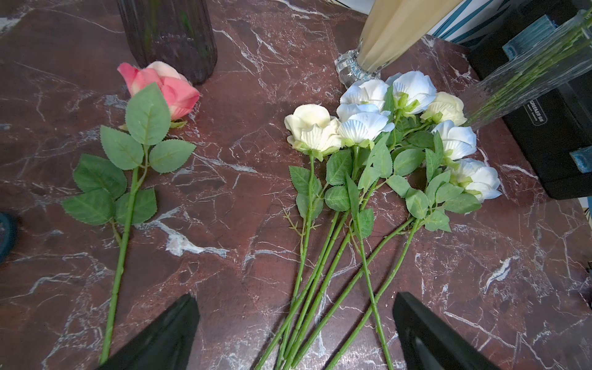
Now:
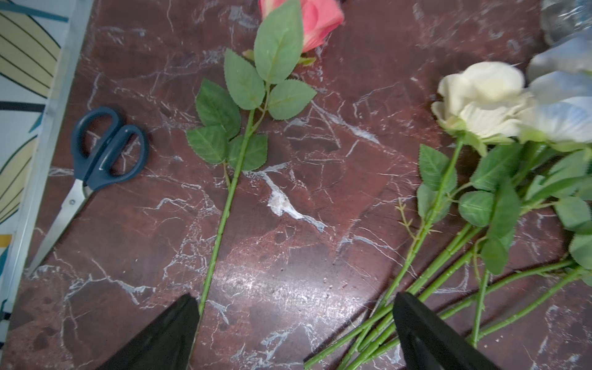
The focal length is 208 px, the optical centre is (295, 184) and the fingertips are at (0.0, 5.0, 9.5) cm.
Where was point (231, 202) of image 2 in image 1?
[125, 258]
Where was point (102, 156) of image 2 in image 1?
out of view
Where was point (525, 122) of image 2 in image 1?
[342, 135]
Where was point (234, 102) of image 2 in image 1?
[116, 166]
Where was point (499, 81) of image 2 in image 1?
[316, 114]
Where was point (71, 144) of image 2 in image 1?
out of view
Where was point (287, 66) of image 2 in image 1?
[161, 130]
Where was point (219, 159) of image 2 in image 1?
[104, 219]
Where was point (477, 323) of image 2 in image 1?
[370, 288]
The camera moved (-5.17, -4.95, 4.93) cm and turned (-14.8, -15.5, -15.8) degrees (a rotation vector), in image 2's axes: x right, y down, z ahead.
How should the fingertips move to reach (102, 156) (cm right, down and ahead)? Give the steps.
In image 1: out of view, so can't triangulate
Depth by eye ≈ 19.2 cm
Right of the camera ≈ -18.0 cm
Down from the camera ≈ -2.4 cm
From the fingertips = (right, down, depth) - fingertips = (-18.0, -2.4, 19.2) - (0.0, 5.0, 9.5) = (-18.0, -7.4, 9.7) cm
Between the fingers? no
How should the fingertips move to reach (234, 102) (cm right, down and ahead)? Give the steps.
In image 1: (116, 166)
Lens distortion: small
With the camera's turn undone = (116, 166) rotated by (14.8, 15.5, 15.8) degrees = (204, 80)
Parallax in x = 204 - 234 = -30 px
Pixels from centre = 204 - 295 = -91 px
Depth = (focal length × move right - pixels from centre × move ahead) / parallax = (208 × (-5.17) - (-91) × 4.93) / (-30) = (-1075.36 - (-448.63)) / (-30) = -626.73 / (-30) = 20.9 cm
Right of the camera ≈ -6.2 cm
Down from the camera ≈ -7.7 cm
From the fingertips = (right, down, depth) - fingertips = (-6.2, -7.7, 20.9) - (0.0, 5.0, 9.5) = (-6.2, -12.7, 11.4) cm
Between the fingers? no
